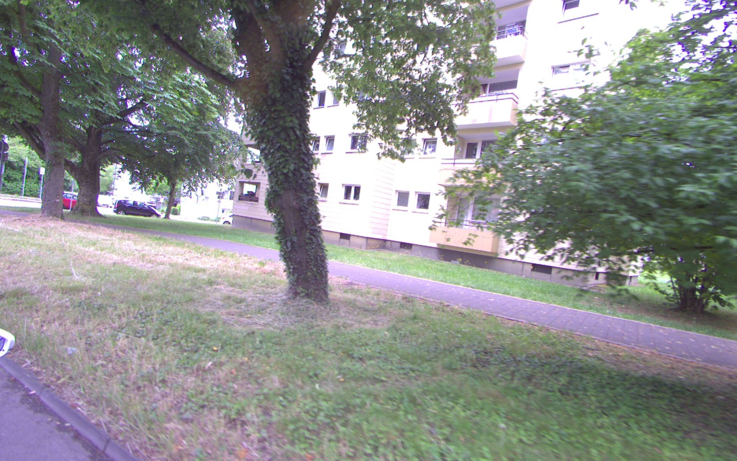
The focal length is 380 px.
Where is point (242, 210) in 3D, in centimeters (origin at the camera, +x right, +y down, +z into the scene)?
(-917, -210, 2720)

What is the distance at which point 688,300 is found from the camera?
1058cm

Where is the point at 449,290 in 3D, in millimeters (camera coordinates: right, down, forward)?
(1898, 1141, 9075)

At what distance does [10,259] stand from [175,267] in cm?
251

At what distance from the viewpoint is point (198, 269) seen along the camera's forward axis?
7423 millimetres

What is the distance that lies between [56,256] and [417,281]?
762 cm

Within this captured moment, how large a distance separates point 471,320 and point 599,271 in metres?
3.04

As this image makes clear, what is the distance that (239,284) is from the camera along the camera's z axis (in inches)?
258

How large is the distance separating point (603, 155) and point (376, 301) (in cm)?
478

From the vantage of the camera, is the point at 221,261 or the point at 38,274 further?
the point at 221,261

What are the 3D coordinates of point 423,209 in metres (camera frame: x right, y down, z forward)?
(2.73, -1.54, 19.18)

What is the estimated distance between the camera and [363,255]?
53.7 ft

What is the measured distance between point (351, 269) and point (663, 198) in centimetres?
863

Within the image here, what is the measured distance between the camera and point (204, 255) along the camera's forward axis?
10.0 metres

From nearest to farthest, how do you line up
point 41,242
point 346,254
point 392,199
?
point 41,242
point 346,254
point 392,199

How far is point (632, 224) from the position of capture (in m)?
2.51

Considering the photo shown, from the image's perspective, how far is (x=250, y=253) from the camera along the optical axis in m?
11.9

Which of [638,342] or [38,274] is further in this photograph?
[638,342]

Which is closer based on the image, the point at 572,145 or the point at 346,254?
the point at 572,145

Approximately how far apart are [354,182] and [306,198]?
1515 cm

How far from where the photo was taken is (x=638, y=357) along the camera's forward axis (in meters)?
5.18

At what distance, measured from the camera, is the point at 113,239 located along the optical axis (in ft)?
33.5

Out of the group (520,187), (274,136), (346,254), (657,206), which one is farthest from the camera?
(346,254)
